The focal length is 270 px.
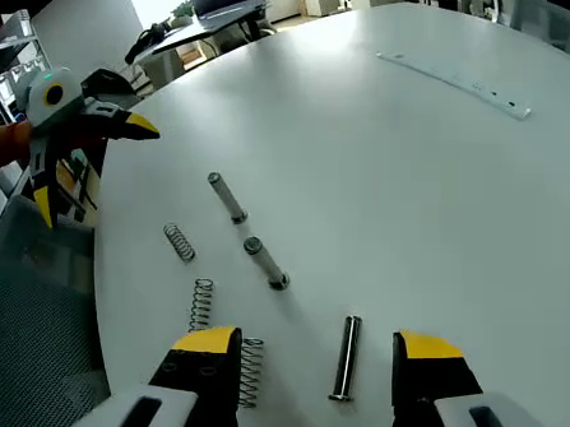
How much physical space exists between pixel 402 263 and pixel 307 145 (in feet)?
0.582

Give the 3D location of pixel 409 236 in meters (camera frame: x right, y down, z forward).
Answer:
(0.101, 0.019, 0.203)

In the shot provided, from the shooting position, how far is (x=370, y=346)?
162mm

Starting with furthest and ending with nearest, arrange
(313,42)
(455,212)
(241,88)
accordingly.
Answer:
(313,42)
(241,88)
(455,212)

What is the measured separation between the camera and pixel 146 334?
21.1 cm

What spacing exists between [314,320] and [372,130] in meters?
0.223

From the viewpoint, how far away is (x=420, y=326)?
15.9cm

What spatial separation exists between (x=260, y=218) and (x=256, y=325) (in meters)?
0.103

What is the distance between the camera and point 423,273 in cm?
18.1

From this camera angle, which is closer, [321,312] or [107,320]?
[321,312]

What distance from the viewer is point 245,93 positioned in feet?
1.487

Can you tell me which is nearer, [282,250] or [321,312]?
[321,312]

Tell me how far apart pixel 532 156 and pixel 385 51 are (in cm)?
36.2

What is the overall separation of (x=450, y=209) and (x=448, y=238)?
0.031 m

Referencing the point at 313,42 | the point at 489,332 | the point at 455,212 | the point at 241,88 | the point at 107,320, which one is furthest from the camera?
the point at 313,42

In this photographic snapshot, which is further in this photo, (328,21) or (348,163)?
(328,21)

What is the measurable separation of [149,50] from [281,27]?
2668 mm

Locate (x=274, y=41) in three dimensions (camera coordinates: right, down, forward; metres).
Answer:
(-0.039, -0.482, 0.650)

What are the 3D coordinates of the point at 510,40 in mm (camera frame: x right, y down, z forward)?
(593, -466, 416)

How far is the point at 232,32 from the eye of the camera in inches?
79.48

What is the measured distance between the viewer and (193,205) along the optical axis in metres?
0.298

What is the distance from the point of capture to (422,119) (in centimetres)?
28.8

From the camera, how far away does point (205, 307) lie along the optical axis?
8.32 inches
